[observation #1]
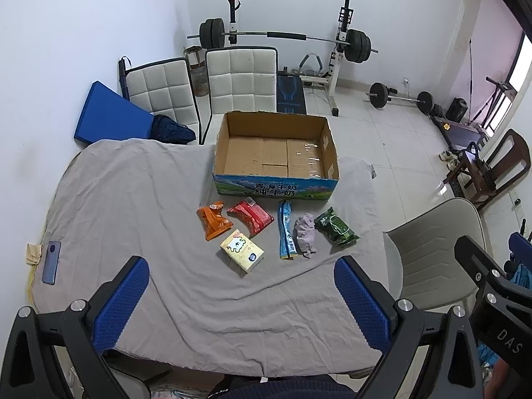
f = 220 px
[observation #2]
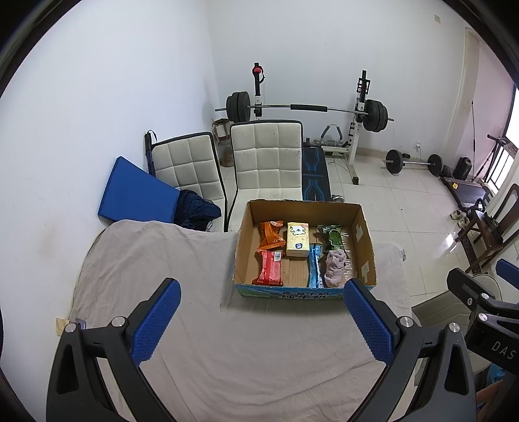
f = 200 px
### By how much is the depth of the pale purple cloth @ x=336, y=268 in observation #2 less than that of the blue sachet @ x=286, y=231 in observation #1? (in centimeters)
8.7 centimeters

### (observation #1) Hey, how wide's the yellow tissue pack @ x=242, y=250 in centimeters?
~6.5 centimeters

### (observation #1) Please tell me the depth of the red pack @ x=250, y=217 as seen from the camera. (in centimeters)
~57.2 centimeters

